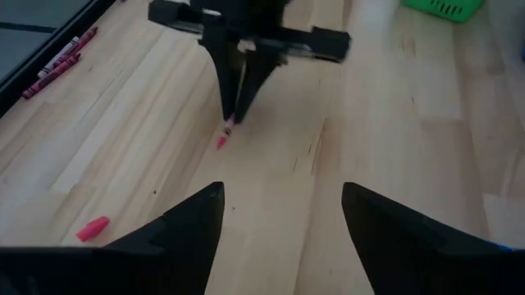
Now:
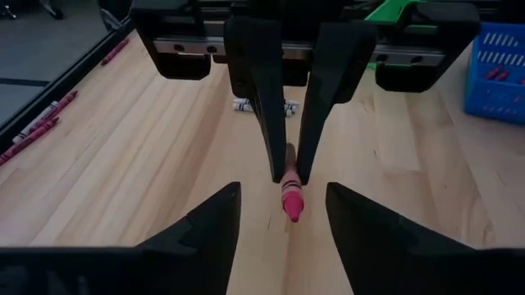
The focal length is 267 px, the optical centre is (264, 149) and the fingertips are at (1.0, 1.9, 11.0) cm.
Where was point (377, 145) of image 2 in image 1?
[416, 92]
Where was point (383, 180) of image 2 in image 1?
[420, 129]
